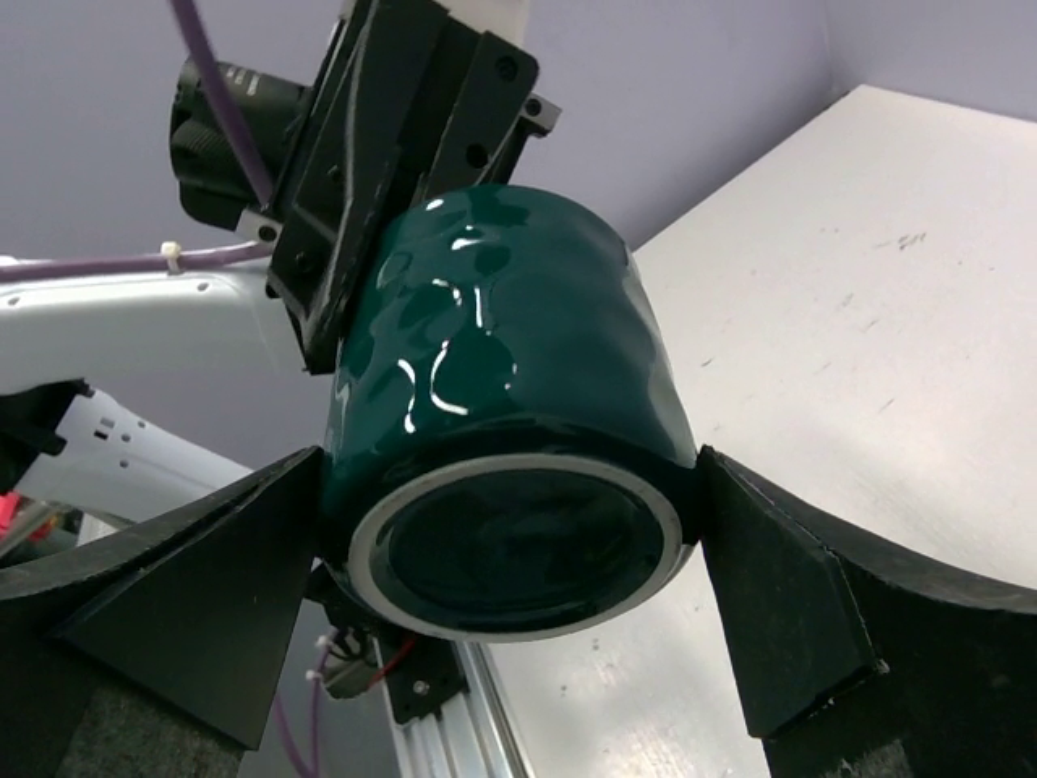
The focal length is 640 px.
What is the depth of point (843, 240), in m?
0.633
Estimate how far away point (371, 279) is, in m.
0.155
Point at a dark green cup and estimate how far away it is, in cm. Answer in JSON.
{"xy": [509, 444], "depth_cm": 10.9}
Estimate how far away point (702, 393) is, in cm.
60.1
